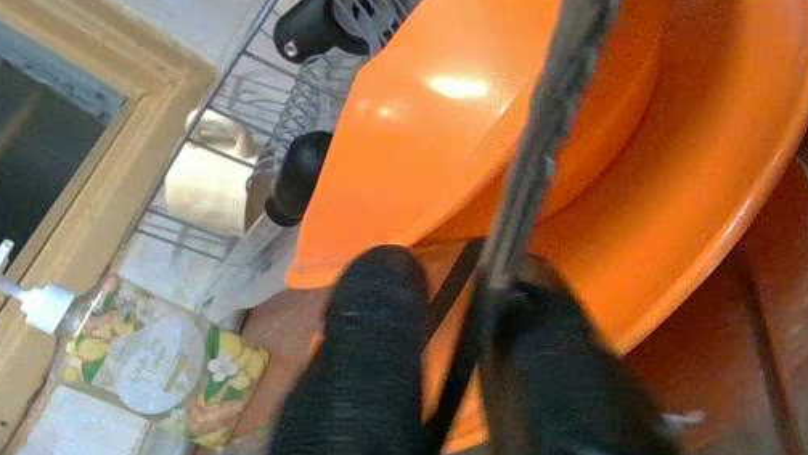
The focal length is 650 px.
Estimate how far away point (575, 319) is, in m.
0.076
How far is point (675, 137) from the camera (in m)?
0.192
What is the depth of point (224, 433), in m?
0.434
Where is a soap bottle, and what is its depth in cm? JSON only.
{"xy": [132, 348], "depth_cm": 41.1}
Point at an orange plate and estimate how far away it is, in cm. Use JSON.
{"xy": [638, 241], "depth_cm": 18.5}
